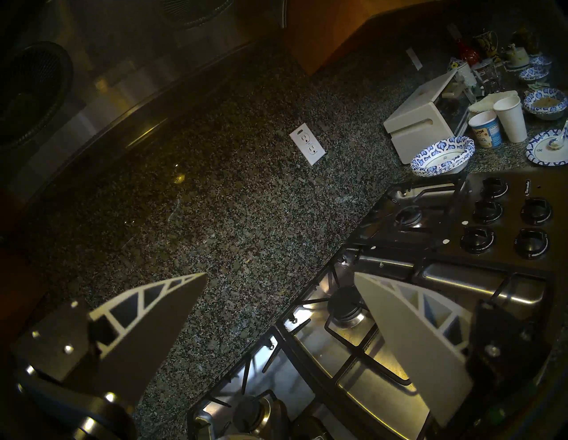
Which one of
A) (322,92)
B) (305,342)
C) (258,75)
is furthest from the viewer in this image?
(322,92)

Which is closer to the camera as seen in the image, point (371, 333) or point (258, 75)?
point (371, 333)

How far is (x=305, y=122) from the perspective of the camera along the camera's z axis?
631 mm

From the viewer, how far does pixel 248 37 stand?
1.671 feet

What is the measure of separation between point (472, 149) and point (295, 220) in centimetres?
51.1

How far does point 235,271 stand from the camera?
1.809 feet

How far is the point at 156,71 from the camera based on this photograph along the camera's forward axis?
405 millimetres

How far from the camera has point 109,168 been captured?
1.415ft

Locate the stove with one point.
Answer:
[383,352]

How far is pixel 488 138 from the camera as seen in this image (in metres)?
0.491

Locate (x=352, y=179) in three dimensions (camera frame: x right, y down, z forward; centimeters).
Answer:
(23.9, -12.6, 70.3)

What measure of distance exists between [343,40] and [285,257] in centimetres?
58.7

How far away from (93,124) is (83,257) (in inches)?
11.28

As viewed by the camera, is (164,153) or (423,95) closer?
(164,153)

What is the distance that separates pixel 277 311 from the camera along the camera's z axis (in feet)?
1.957

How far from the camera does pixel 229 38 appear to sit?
0.478m

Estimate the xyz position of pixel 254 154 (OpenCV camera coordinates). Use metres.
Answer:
(-0.069, -0.170, 0.571)

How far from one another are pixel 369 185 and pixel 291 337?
0.548m
